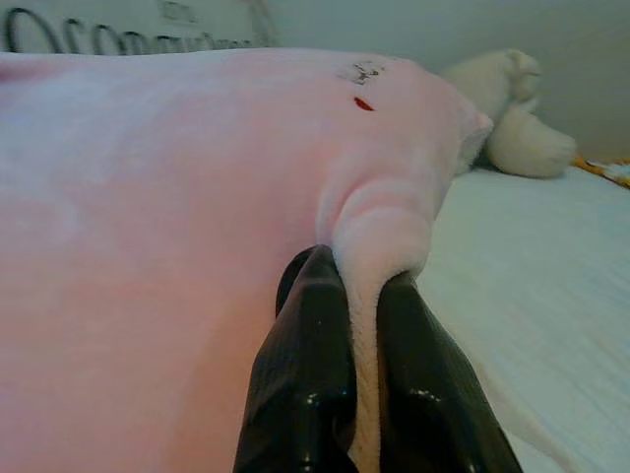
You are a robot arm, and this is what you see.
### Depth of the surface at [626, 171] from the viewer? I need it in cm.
104.6 centimeters

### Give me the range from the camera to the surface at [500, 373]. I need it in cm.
39.0 centimeters

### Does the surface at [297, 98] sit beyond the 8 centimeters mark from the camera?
yes

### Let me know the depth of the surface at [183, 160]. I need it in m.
0.136 meters

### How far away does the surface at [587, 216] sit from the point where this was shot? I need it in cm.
80.0 centimeters

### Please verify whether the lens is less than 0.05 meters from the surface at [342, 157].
no

